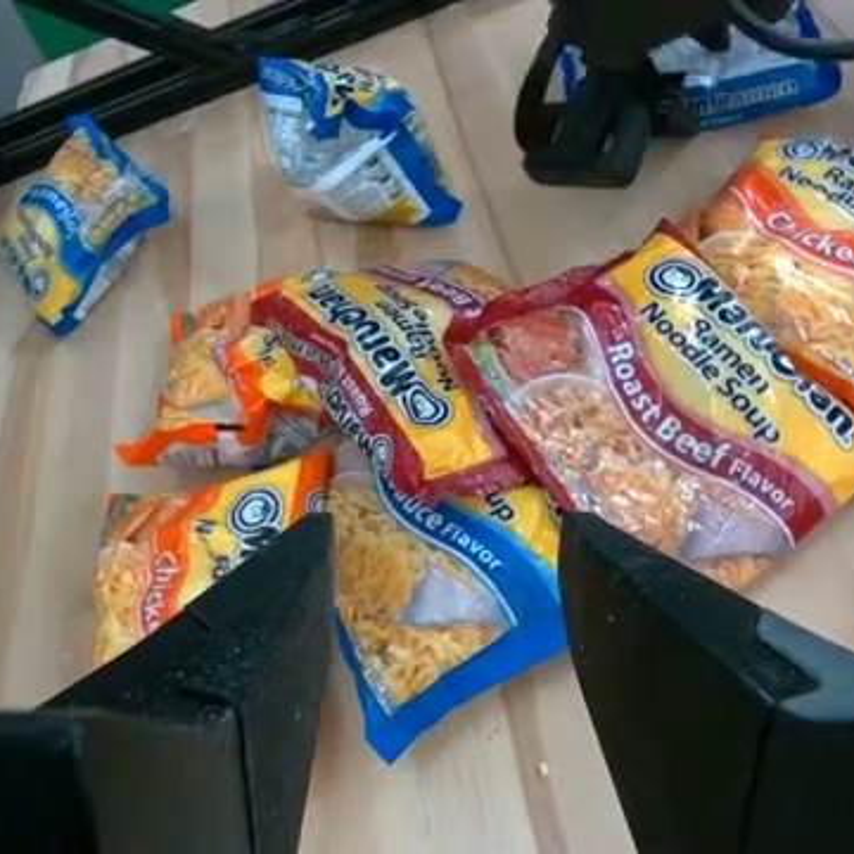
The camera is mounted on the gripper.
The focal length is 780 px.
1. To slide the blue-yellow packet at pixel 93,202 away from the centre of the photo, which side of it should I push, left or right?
right
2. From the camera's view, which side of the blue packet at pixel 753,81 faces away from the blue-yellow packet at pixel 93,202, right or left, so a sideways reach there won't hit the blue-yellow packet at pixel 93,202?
right
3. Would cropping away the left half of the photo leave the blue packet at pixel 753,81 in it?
yes
